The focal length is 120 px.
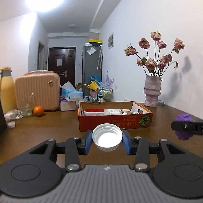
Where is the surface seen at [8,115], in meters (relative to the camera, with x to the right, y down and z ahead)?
(-0.520, 0.074, 0.495)

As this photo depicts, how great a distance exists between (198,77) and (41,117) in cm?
102.3

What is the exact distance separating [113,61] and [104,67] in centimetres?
66.6

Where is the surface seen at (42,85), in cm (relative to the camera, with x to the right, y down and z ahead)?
(-35.3, -9.5, 63.0)

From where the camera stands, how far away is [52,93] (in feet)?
2.16

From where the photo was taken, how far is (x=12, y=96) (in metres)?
0.61

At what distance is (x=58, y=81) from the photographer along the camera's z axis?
683mm

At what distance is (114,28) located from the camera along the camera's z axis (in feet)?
7.09

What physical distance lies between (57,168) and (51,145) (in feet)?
0.11

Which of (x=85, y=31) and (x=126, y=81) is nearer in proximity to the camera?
(x=126, y=81)

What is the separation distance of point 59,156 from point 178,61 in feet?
3.23

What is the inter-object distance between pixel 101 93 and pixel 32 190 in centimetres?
234.1

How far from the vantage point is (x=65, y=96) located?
0.70 m

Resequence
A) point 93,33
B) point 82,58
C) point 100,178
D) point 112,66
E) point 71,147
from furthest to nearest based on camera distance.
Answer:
point 93,33
point 82,58
point 112,66
point 71,147
point 100,178

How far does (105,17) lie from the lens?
2.53 meters

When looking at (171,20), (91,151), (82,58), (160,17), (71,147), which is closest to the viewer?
(71,147)

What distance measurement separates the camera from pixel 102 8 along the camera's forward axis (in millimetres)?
2076

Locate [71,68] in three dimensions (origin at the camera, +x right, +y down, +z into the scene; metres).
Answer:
(-1.249, -1.377, 4.670)

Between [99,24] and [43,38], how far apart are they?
199.3 cm

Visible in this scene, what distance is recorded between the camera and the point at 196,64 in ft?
1.92

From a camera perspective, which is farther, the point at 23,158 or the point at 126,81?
the point at 126,81

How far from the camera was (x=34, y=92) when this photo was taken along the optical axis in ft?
2.04

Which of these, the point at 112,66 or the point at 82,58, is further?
the point at 82,58
